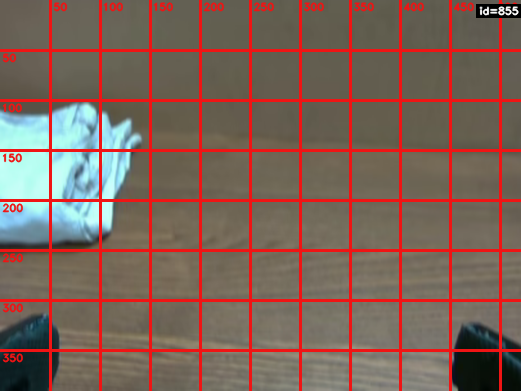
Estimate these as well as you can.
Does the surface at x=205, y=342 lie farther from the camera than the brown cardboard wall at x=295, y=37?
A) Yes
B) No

B) No

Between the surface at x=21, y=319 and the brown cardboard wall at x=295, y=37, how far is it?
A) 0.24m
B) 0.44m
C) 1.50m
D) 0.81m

B) 0.44m

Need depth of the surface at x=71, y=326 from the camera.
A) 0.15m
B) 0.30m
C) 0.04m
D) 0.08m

B) 0.30m

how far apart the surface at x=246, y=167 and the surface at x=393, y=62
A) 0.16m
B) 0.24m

B) 0.24m

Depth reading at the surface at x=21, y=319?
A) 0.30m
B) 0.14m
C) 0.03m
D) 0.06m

A) 0.30m

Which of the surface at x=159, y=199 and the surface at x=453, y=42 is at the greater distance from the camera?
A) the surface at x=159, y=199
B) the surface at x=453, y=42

B) the surface at x=453, y=42

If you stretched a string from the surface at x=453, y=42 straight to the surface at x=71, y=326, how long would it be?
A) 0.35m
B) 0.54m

B) 0.54m

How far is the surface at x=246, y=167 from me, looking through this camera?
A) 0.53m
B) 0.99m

A) 0.53m

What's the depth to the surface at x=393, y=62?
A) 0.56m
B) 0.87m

A) 0.56m

